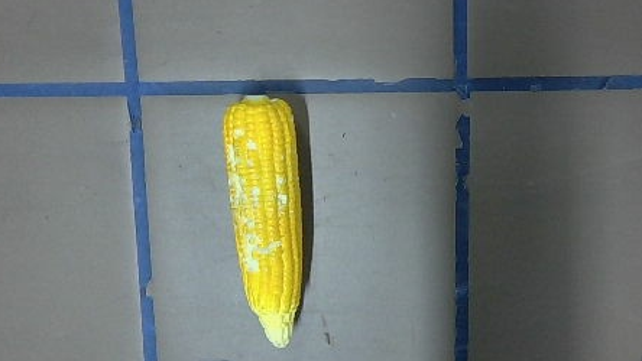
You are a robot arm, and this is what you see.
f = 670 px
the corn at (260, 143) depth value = 0.438 metres.
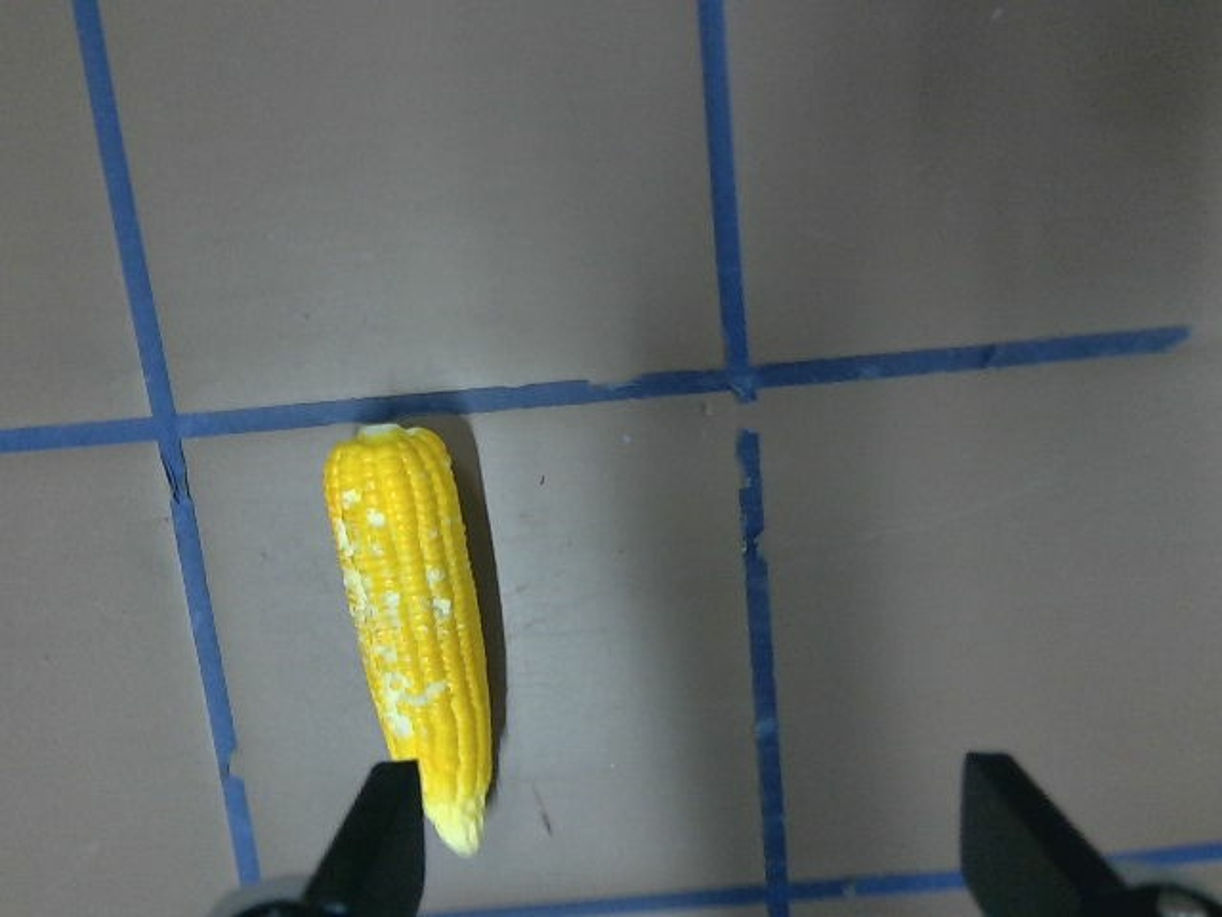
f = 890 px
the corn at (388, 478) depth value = 0.321 metres.
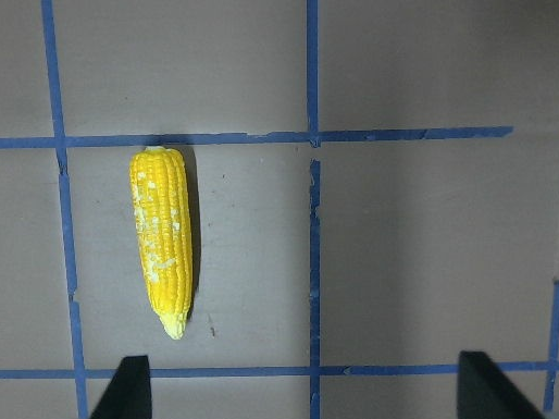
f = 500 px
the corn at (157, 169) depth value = 0.428 metres.
